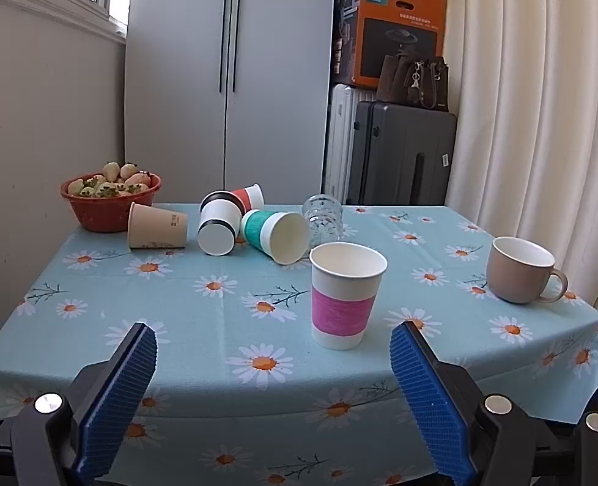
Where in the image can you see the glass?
(323,214)

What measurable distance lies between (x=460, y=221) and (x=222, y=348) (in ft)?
2.067

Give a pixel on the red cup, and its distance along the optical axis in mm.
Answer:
(247,195), 626 mm

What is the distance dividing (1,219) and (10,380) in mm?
623

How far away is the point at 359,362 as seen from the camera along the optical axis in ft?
1.168

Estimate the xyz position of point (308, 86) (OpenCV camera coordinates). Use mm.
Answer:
(54, -776, 1767)

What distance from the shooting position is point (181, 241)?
54.5 cm

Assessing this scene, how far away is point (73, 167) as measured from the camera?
1135 millimetres

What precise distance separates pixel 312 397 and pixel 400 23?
1.637m

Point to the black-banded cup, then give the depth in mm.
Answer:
(217, 223), 526 mm

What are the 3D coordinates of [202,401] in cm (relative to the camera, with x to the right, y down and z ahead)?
(-8.4, 14.2, 30.8)

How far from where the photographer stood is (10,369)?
26.7cm

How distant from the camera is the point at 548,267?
0.428m

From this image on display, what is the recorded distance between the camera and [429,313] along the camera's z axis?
0.444 m

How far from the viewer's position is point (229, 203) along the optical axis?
576mm

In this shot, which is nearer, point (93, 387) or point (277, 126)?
point (93, 387)

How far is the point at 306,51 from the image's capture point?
169.1cm

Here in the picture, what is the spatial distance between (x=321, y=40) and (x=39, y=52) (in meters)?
1.331

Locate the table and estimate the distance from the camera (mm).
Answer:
(213, 373), 324 mm

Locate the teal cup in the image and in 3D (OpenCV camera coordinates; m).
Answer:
(277, 235), at (-0.029, -0.010, 0.518)

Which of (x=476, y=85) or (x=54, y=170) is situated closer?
(x=54, y=170)

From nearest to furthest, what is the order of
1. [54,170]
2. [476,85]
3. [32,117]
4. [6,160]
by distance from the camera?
[6,160] → [32,117] → [54,170] → [476,85]

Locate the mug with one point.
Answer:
(519, 270)
